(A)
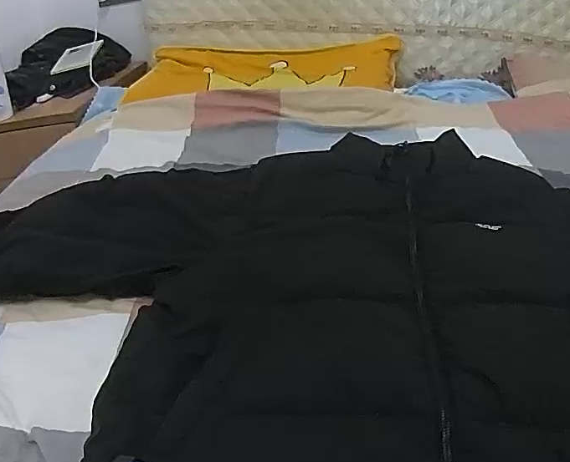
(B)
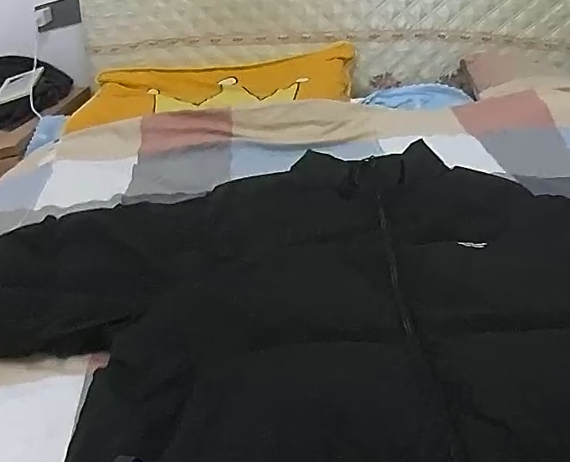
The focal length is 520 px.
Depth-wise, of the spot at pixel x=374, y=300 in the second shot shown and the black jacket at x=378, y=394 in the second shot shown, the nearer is the black jacket at x=378, y=394 in the second shot shown.
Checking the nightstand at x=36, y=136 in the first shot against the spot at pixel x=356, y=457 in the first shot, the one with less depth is the spot at pixel x=356, y=457 in the first shot.
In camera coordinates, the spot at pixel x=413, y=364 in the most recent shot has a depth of four hundred four millimetres.
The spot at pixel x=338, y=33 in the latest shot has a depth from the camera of one thousand one hundred ninety millimetres.
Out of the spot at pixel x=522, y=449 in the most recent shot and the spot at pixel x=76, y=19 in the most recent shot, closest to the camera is the spot at pixel x=522, y=449 in the most recent shot.
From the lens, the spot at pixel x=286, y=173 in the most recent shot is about seven hundred two millimetres away.
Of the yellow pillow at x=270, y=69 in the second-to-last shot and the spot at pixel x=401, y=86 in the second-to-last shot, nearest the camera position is the yellow pillow at x=270, y=69 in the second-to-last shot.
